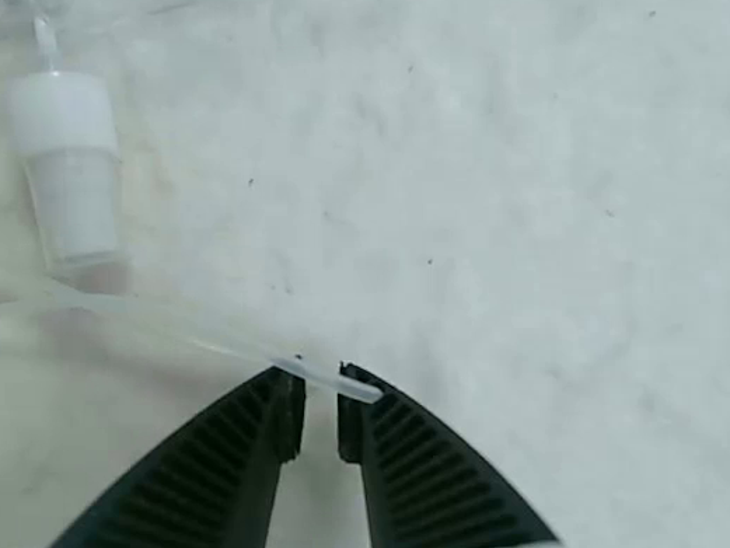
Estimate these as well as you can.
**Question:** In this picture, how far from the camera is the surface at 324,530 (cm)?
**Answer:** 16.4 cm.

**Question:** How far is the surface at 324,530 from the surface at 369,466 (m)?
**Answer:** That's roughly 0.063 m.

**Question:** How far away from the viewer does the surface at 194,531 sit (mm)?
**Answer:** Looks like 87 mm.

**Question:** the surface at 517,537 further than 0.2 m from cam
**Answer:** Nope.

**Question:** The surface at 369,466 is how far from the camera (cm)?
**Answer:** 11.2 cm from the camera.

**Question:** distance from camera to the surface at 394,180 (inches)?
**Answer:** Approximately 6.9 in.

